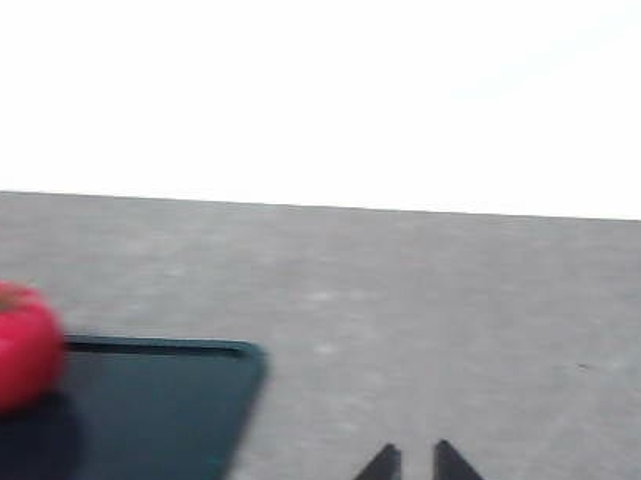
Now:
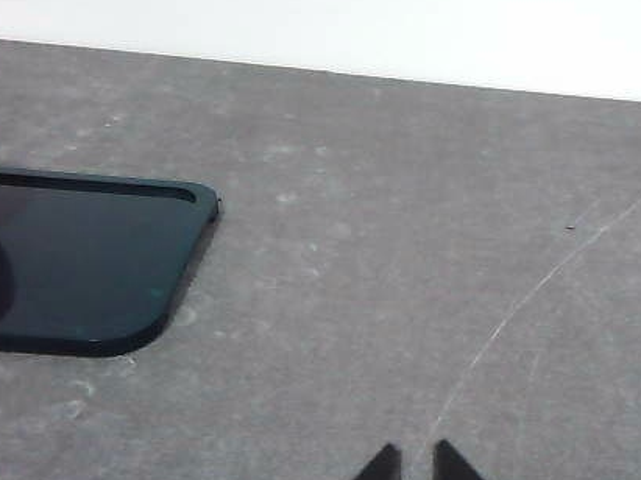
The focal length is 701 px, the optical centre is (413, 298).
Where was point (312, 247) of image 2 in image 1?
[347, 399]
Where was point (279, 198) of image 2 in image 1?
[319, 349]
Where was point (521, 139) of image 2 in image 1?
[538, 270]
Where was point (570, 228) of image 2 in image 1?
[583, 365]
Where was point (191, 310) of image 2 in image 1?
[240, 475]
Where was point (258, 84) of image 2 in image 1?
[297, 228]
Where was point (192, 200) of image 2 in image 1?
[239, 359]
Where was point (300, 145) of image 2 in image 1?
[335, 291]
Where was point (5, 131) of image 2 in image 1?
[79, 294]
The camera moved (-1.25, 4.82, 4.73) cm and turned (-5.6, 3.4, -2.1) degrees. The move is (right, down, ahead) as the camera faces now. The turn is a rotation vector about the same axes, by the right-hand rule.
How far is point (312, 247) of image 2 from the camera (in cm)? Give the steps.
Match in image 1: (347, 399)
Lens distortion: small
With the camera's turn undone = (347, 399) rotated by (5.6, -3.4, 2.1) degrees = (303, 327)
Shift in y = 327 - 247 = 80 px
Pixels from centre = 327 - 298 = 29 px
Depth = (focal length · move down - pixels from centre · move ahead) / shift = (701 · 4.82 - 29 · 4.73) / 80 = (3378.82 - 137.17) / 80 = 3241.65 / 80 = 40.5 cm
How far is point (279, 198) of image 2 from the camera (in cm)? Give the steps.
Match in image 1: (319, 349)
Lens distortion: small
With the camera's turn undone = (319, 349) rotated by (5.6, -3.4, 2.1) degrees = (276, 276)
Shift in y = 276 - 198 = 78 px
Pixels from centre = 276 - 298 = -22 px
Depth = (focal length · move down - pixels from centre · move ahead) / shift = (701 · 4.82 - (-22) · 4.73) / 78 = (3378.82 - (-104.06)) / 78 = 3482.88 / 78 = 44.7 cm
